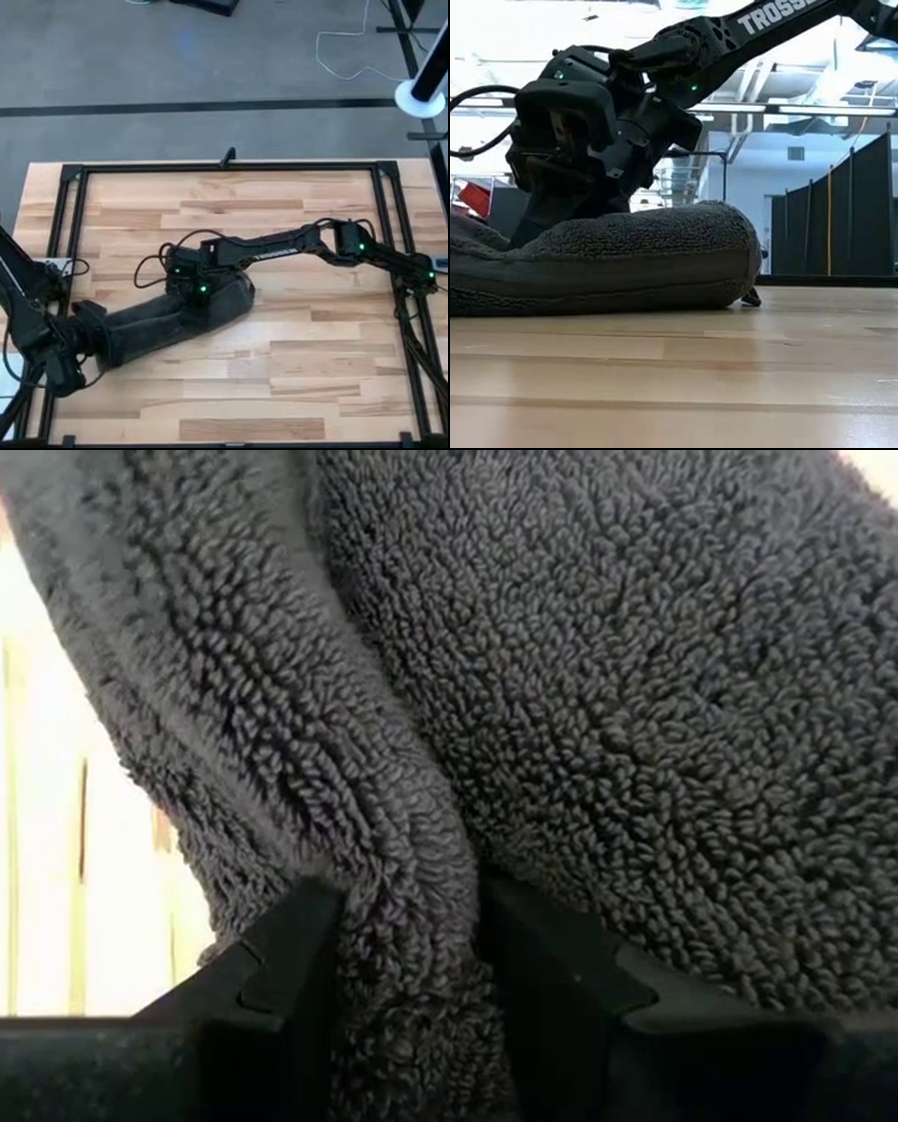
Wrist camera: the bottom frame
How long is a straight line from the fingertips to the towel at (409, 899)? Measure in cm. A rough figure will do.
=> About 2 cm.
